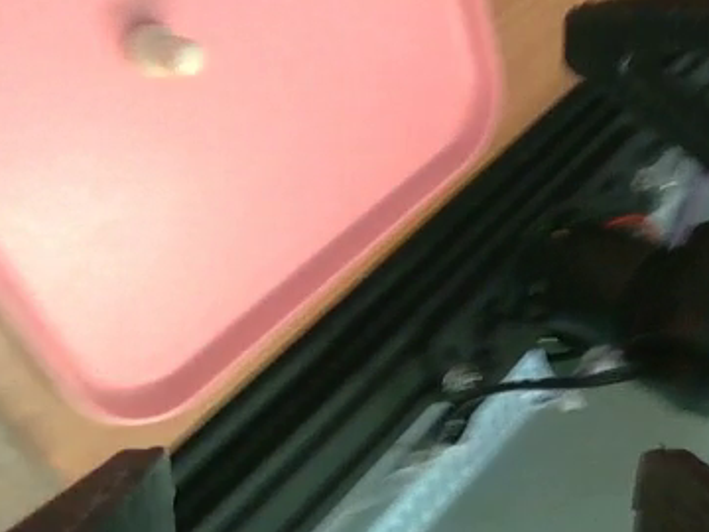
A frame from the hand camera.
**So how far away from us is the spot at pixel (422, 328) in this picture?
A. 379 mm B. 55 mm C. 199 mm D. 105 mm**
A. 379 mm

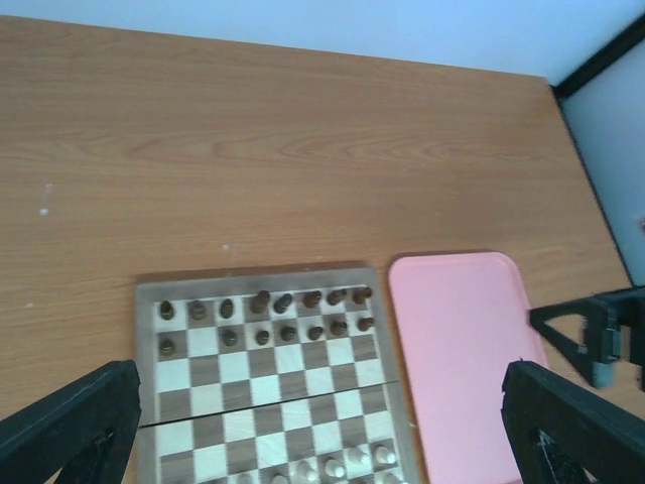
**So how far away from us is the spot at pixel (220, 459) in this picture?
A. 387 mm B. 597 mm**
A. 387 mm

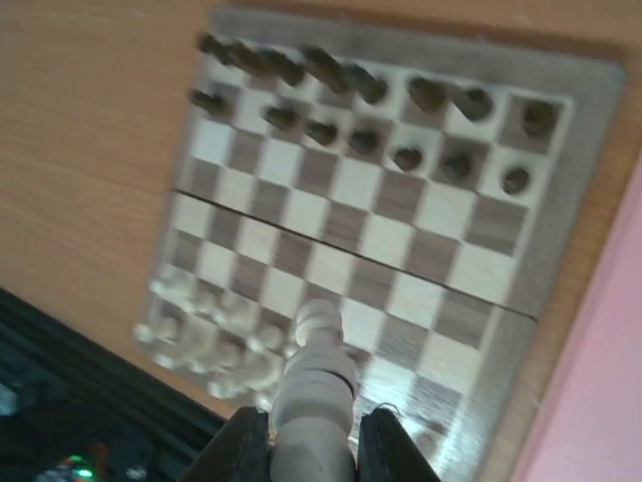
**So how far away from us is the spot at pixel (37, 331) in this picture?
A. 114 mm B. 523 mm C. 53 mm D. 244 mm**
B. 523 mm

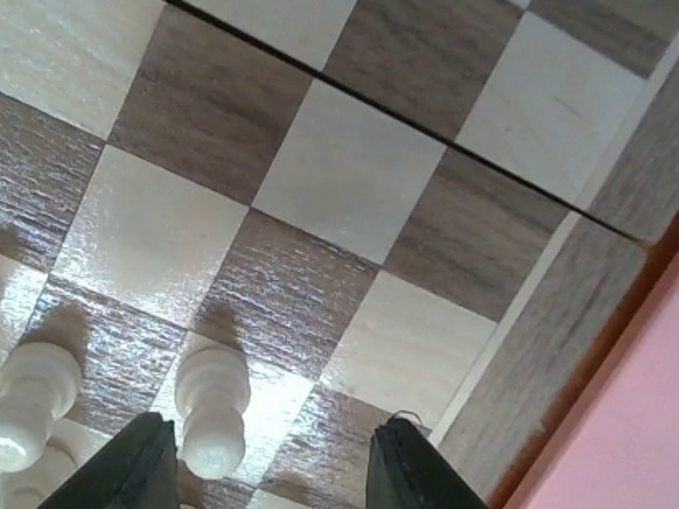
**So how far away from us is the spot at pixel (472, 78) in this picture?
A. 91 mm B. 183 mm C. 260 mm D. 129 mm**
D. 129 mm

